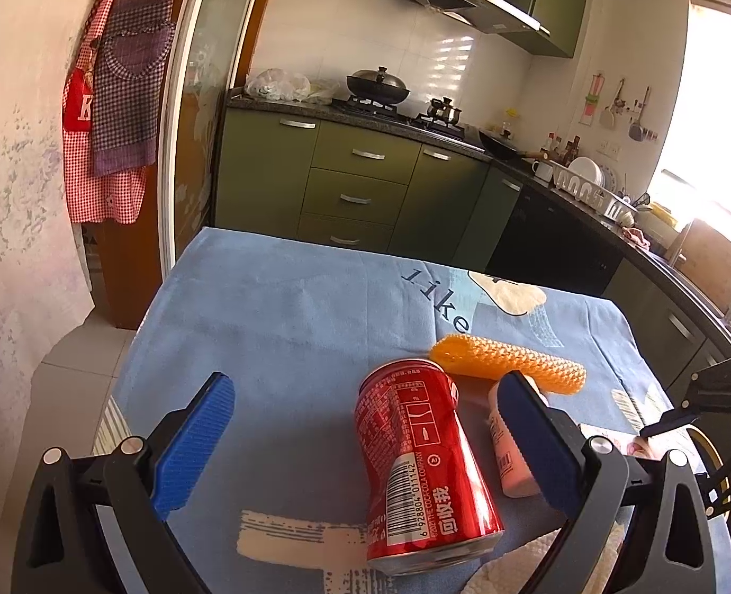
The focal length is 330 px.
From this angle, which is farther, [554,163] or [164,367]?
[554,163]

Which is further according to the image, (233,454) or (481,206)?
(481,206)

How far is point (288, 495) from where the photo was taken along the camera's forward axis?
0.495 feet

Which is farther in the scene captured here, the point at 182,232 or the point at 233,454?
the point at 182,232

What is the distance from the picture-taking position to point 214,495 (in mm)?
137

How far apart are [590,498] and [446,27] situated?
7.177 ft

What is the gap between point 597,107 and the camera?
1260mm

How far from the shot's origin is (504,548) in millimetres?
142

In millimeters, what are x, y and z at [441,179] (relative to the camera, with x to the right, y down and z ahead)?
(368, -565, 1478)

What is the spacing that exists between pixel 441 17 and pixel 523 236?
142.2 cm

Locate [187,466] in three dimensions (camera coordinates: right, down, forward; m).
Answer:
(-0.049, 0.047, 0.071)

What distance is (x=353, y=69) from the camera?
1.492 meters

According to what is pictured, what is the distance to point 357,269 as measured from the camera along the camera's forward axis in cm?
32.3

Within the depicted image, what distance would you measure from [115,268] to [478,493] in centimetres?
113.5

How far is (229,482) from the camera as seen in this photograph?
14.6 cm

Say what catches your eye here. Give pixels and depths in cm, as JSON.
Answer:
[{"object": "blue tablecloth", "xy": [280, 320], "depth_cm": 24.9}, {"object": "dented red cola can", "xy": [426, 468], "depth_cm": 12.0}]

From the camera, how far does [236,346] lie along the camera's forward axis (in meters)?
0.219

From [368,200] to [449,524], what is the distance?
4.822ft
